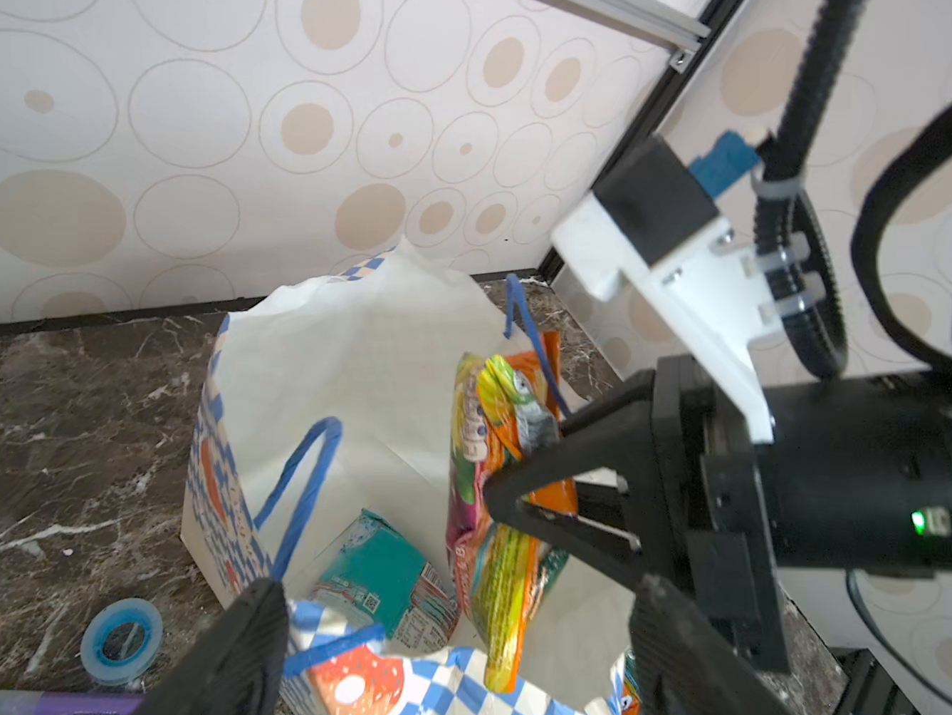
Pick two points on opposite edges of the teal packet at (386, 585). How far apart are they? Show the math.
Real span: about 12.4 cm
Edge pixels: (337, 553), (453, 630)
Span in pixels = sqrt((453 - 337)^2 + (630 - 553)^2) = 139 px
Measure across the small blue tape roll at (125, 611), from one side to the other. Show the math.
Real span: about 5.2 cm
Edge pixels: (96, 615), (149, 667)
Span in pixels = sqrt((149 - 96)^2 + (667 - 615)^2) = 74 px
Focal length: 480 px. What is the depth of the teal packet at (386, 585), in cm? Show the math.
Distance from the camera = focal length * real span / span in pixels = 480 * 12.4 / 139 = 42.8 cm
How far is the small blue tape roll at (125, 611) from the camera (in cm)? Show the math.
Distance from the camera = focal length * real span / span in pixels = 480 * 5.2 / 74 = 33.7 cm
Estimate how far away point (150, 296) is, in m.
0.56
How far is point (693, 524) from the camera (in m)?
0.14
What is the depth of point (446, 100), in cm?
58.4
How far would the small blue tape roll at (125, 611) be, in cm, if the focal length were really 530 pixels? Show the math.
Distance from the camera = focal length * real span / span in pixels = 530 * 5.2 / 74 = 37.2 cm
